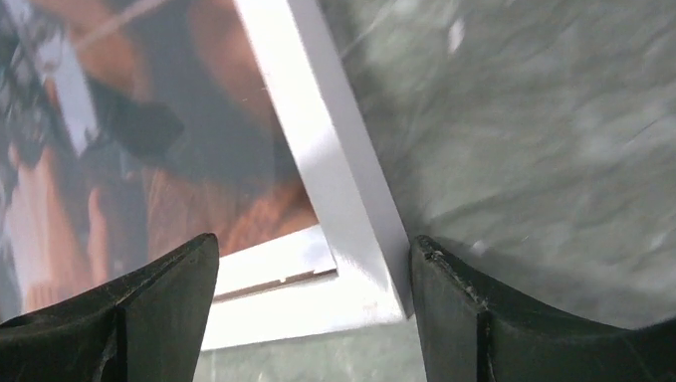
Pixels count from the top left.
Give the depth of the surface at x=674, y=160 relative to the camera.
Answer: Depth: 111mm.
what's the gap in depth from the surface at x=549, y=219 to the surface at x=190, y=201
Answer: By about 83mm.
How far does the camera sit from the surface at x=191, y=333?
Answer: Estimated at 121mm.
Depth estimate for the surface at x=354, y=28, please.
Answer: Around 151mm.
How much distance separates the camera from the surface at x=334, y=19?
Answer: It's 155mm away.
How far is the surface at x=177, y=154 from me, looking through this camera?
Answer: 211mm.
Please compute the straight-line distance between the surface at x=177, y=154 and the surface at x=334, y=19.
Answer: Somewhere around 106mm.
